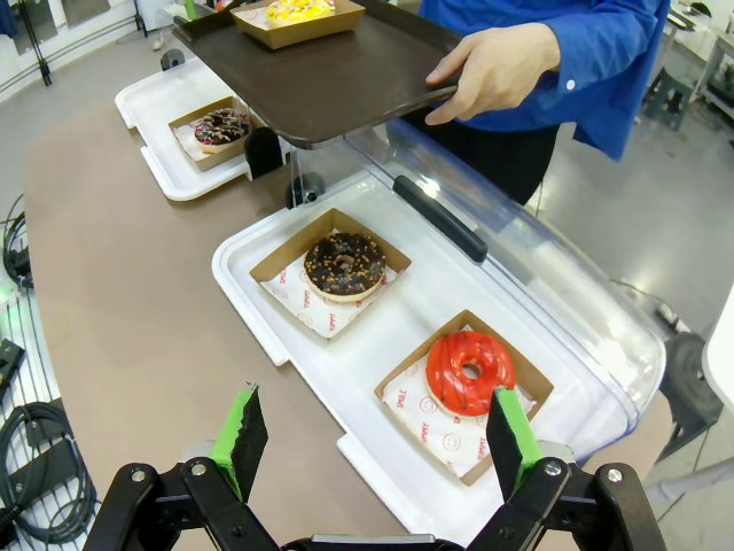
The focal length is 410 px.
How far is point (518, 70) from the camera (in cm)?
33.4
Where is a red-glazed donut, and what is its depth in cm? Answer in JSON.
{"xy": [465, 395], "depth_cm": 38.6}
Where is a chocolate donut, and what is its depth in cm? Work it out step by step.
Location: (345, 264)
Edge pixels: (305, 267), (384, 267)
Size in pixels = 384 - 305 = 79 px
Physical size ≈ 9.1 cm
Depth = focal length × physical size / size in pixels = 410 × 9.1 / 79 = 47.2 cm
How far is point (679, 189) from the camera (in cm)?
204.9
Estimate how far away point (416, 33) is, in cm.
45.4
